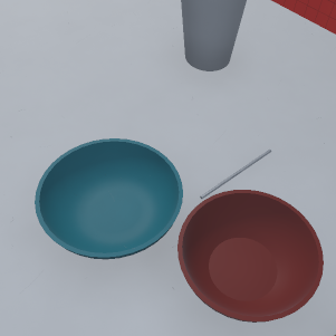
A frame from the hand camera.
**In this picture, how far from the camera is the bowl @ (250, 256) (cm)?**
Around 26.5 cm

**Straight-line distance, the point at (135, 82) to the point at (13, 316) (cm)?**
Around 24.3 cm

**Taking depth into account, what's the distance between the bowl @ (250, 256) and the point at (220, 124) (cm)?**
Around 13.8 cm

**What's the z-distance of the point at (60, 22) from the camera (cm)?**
Around 45.2 cm

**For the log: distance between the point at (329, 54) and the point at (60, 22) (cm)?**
Around 30.1 cm

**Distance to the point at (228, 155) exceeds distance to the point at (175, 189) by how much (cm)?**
Around 5.1 cm

